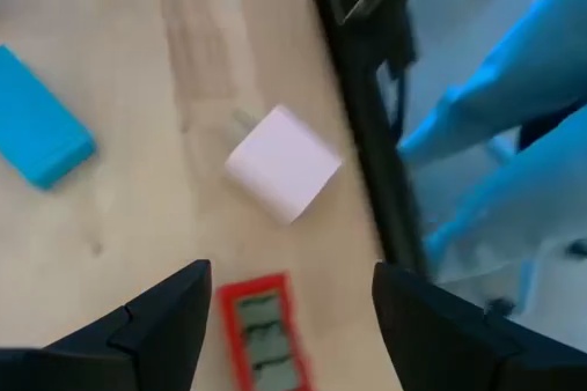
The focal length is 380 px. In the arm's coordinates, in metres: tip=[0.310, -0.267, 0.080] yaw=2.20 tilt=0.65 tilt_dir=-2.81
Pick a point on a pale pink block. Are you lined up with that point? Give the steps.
Pale pink block: at (280, 162)
Where the gripper would land if it went straight down: (245, 292)
Gap right in the image ≈ 0.014 m
Gap up in the image ≈ 0.059 m
Image right, in the arm's axes = (cos(yaw), sin(yaw)) = (cos(2.20), sin(2.20)) = (-0.589, 0.808)
Image up, in the arm's axes = (-sin(yaw), cos(yaw)) = (-0.808, -0.589)
Move = gap right · image right + gap up · image up = 0.014 · (-0.589, 0.808) + 0.059 · (-0.808, -0.589) = (-0.056, -0.023) m
Goal = tip + move = (0.310, -0.267) + (-0.056, -0.023) = (0.254, -0.290) m
Distance to move = √((-0.056)² + (-0.023)²) = 0.061 m
Lined up (within 0.02 m)? 0.061 ≥ 0.02, so no
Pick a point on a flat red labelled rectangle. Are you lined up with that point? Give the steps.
Flat red labelled rectangle: at (264, 346)
Where the gripper would land if it went straight down: (245, 292)
Gap right in the image ≈ 0.010 m
Gap up in the image ≈ -0.024 m
Image right, in the arm's axes = (cos(yaw), sin(yaw)) = (cos(2.20), sin(2.20)) = (-0.589, 0.808)
Image up, in the arm's axes = (-sin(yaw), cos(yaw)) = (-0.808, -0.589)
Move = gap right · image right + gap up · image up = 0.010 · (-0.589, 0.808) + (-0.024) · (-0.808, -0.589) = (0.014, 0.022) m
Goal = tip + move = (0.310, -0.267) + (0.014, 0.022) = (0.324, -0.245) m
Distance to move = √(0.014² + 0.022²) = 0.026 m
Lined up (within 0.02 m)? 0.026 ≥ 0.02, so no
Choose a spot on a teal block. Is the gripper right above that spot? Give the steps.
Teal block: at (19, 113)
Where the gripper would land if it went straight down: (245, 292)
Gap right in the image ≈ -0.107 m
Gap up in the image ≈ 0.078 m
Image right, in the arm's axes = (cos(yaw), sin(yaw)) = (cos(2.20), sin(2.20)) = (-0.589, 0.808)
Image up, in the arm's axes = (-sin(yaw), cos(yaw)) = (-0.808, -0.589)
Move = gap right · image right + gap up · image up = -0.107 · (-0.589, 0.808) + 0.078 · (-0.808, -0.589) = (0.000, -0.132) m
Goal = tip + move = (0.310, -0.267) + (0.000, -0.132) = (0.310, -0.399) m
Distance to move = √(0.000² + (-0.132)²) = 0.132 m
Lined up (within 0.02 m)? 0.132 ≥ 0.02, so no
